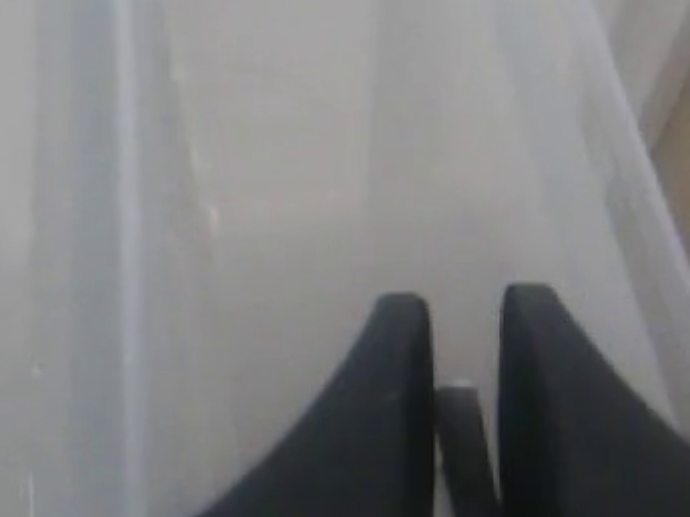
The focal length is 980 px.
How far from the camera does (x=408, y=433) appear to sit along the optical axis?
0.094 metres

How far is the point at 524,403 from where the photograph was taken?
0.299 feet

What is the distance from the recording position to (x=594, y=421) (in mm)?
85

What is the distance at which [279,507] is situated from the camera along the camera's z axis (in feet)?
0.251

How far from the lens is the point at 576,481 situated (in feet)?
0.251

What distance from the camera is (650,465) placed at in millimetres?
78
